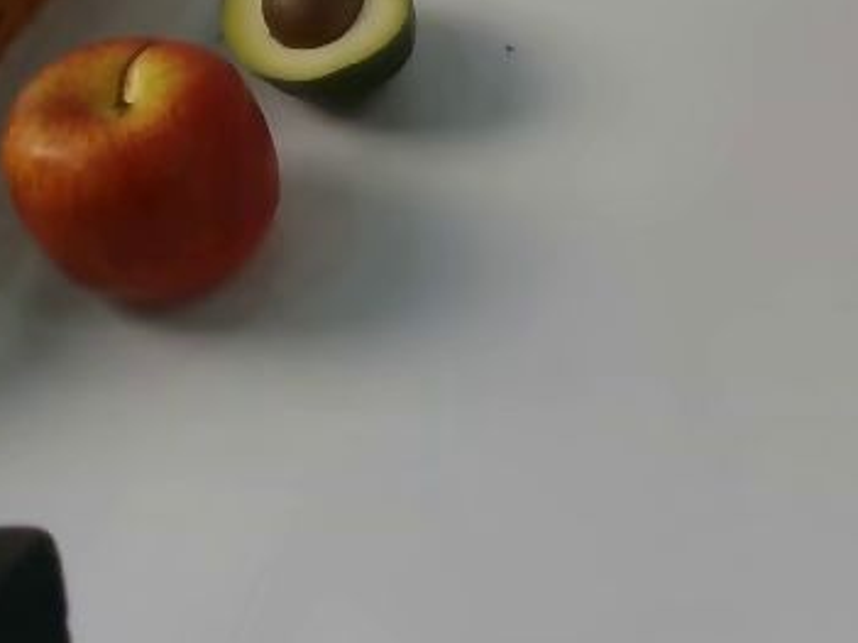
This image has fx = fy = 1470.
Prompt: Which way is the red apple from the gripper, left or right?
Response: Easy: left.

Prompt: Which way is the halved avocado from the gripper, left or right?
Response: Easy: left.

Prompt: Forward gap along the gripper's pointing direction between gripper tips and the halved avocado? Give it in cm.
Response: Looks like 38.4 cm.

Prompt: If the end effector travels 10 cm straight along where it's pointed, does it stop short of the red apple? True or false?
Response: true

